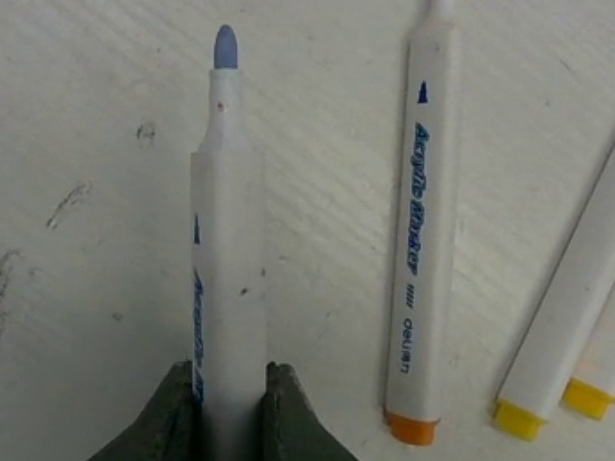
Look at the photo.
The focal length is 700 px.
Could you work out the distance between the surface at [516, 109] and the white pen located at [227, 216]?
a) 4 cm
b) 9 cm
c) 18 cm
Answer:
b) 9 cm
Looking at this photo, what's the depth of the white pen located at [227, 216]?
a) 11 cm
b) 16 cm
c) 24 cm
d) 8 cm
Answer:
a) 11 cm
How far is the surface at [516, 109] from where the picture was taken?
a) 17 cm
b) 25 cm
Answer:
a) 17 cm
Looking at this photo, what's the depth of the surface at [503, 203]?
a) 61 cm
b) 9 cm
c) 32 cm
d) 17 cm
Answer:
d) 17 cm
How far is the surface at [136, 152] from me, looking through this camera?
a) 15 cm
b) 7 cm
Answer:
a) 15 cm
